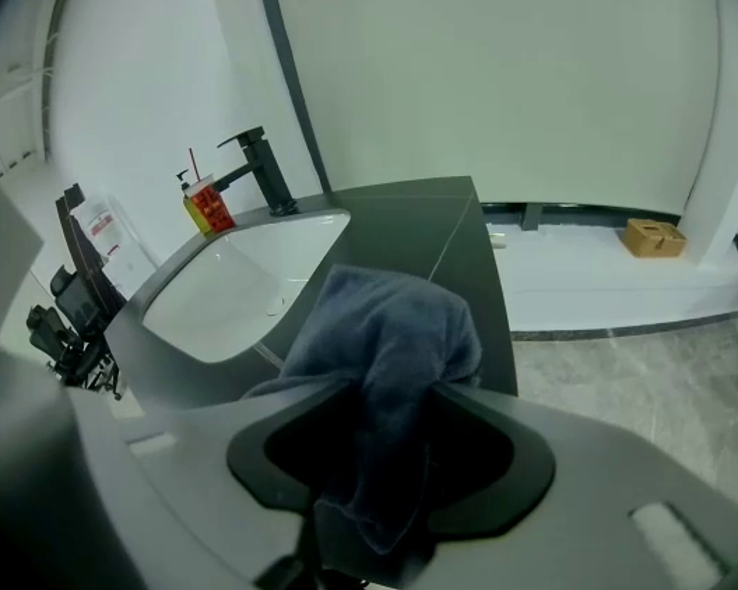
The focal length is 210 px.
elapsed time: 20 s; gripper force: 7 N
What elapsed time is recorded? 20 s
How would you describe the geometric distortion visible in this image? The image shows pronounced wide-angle distortion, with straight lines appearing curved towards the edges.
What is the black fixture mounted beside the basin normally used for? Dispensing water
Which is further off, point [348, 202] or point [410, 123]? point [410, 123]
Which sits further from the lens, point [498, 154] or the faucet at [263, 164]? point [498, 154]
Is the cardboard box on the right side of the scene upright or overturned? Upright
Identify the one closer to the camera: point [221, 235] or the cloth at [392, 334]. cloth at [392, 334]
